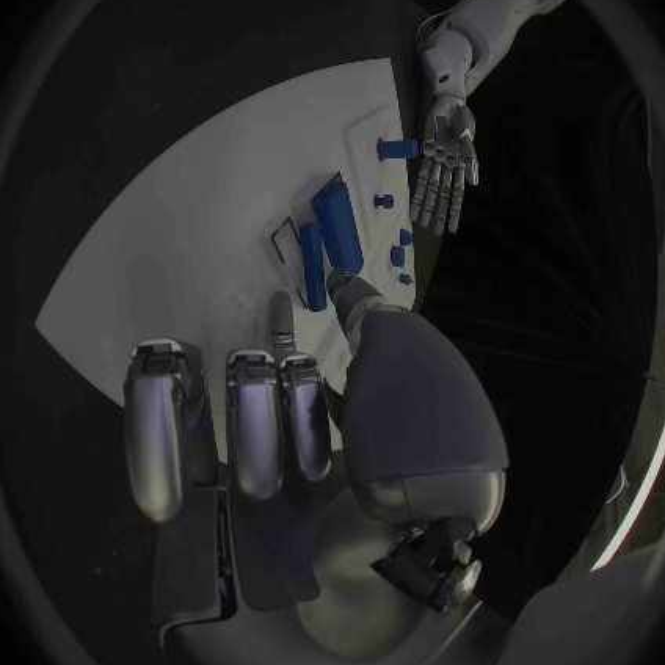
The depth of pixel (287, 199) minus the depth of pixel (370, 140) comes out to -0.053 m.
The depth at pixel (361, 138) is 0.172 m.
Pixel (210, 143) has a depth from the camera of 0.083 m.
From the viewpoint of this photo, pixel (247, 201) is 0.109 m away.
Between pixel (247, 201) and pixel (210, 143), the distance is 0.035 m.
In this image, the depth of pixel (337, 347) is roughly 0.211 m.
